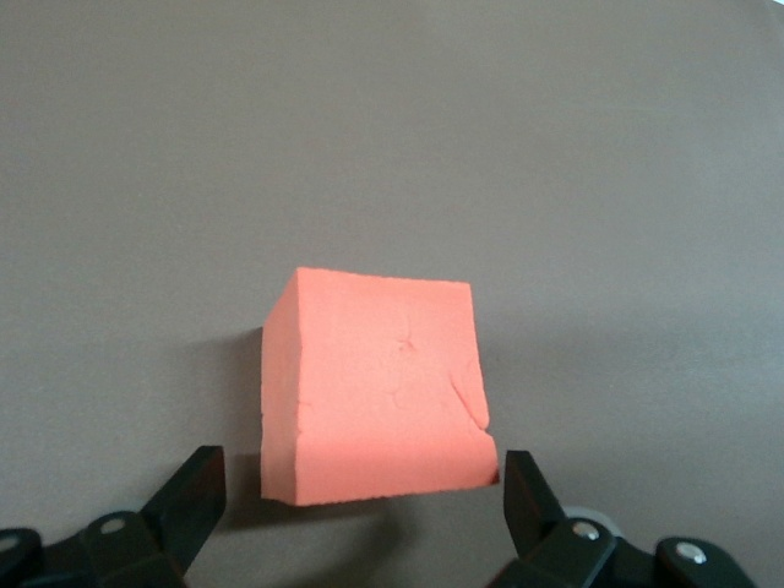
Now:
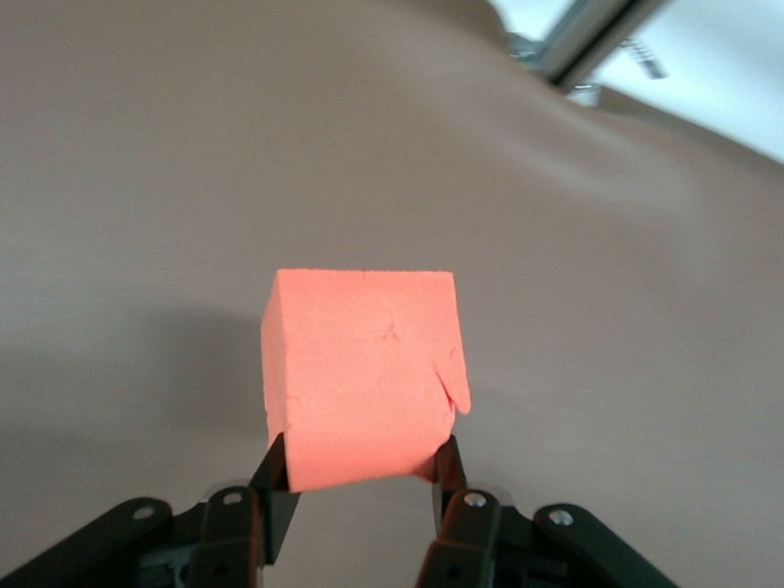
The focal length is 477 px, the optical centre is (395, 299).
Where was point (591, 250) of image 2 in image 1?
out of view
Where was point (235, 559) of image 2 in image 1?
on the gripper
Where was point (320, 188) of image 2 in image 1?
out of view
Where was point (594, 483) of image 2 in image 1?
[148, 210]
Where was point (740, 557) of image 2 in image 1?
[454, 274]
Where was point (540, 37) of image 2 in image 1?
out of view
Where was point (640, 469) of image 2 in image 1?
[243, 180]
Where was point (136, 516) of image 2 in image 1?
on the gripper
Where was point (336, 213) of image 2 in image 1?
out of view
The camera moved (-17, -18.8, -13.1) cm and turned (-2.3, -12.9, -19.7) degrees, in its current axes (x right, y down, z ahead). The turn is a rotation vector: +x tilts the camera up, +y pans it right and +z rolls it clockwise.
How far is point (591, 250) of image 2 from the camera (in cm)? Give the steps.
Same point in image 1: out of view, so can't triangulate
Depth by eye ≈ 35.8 cm
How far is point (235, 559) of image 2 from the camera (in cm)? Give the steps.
Same point in image 1: it moves with the camera, so can't triangulate
Depth by eye ≈ 8.7 cm
